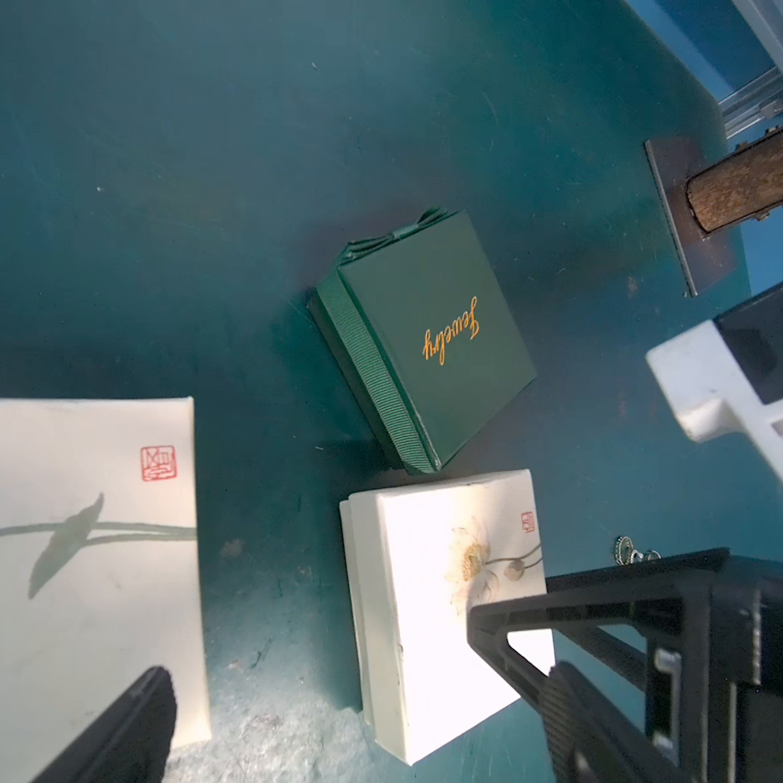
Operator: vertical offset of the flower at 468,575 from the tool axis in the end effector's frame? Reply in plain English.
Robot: The up/down offset of the flower at 468,575 from the tool axis, in the gripper frame, is 40mm down.
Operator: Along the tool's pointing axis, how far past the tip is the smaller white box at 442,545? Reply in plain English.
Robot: The axial distance from the jaws to the smaller white box at 442,545 is 63mm.
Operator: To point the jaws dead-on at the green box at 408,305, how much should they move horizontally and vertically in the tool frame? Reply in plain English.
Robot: To line the gripper up with the green box at 408,305, it should move 19mm to the right and 46mm up.
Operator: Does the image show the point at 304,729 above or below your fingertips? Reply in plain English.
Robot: In the image, the point at 304,729 is below the fingertips.
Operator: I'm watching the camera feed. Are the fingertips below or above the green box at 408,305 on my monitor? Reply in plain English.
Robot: The fingertips appear below the green box at 408,305 in the photo.
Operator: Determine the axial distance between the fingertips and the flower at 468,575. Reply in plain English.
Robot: The axial distance from the jaws to the flower at 468,575 is 62mm.
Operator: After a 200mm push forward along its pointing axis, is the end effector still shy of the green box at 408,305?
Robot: No
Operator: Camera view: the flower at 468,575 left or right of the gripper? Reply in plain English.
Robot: Horizontally, the flower at 468,575 is offset from the gripper to the right.
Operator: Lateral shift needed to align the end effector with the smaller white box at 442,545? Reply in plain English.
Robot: To be in line with the smaller white box at 442,545, the fingertips should slide 31mm to the right.
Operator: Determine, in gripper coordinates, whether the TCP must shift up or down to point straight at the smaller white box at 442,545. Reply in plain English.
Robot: In the tool frame, the vertical direction toward the smaller white box at 442,545 is down.
